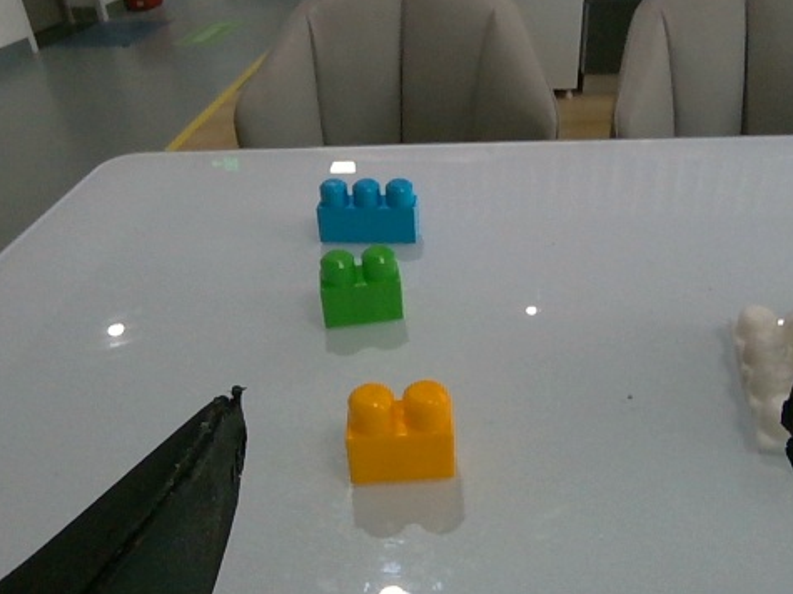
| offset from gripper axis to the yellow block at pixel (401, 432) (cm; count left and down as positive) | +3.0, +21.7 |
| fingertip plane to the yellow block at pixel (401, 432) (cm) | 20.2 |
